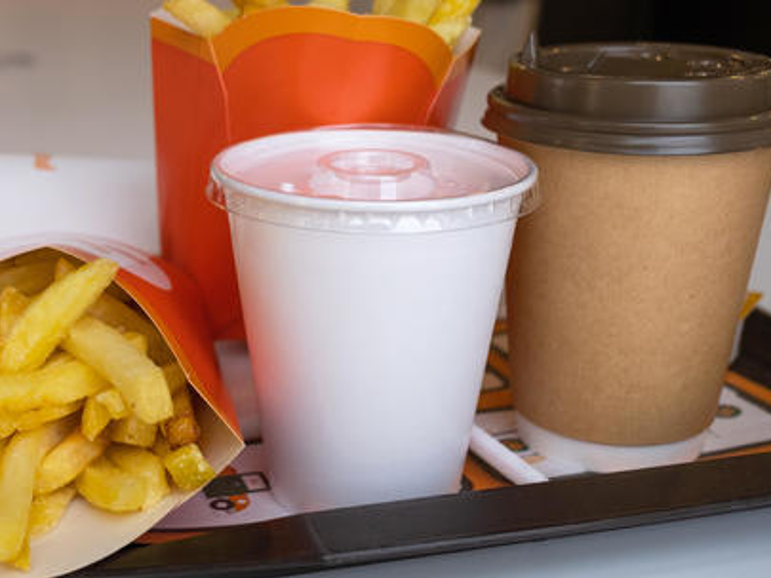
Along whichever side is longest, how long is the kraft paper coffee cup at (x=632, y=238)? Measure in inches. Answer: 5.0 in
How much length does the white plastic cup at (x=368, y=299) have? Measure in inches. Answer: 4.1 in
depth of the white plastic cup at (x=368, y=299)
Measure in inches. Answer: 15.7 in
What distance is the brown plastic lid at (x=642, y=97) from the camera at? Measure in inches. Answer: 16.5 in
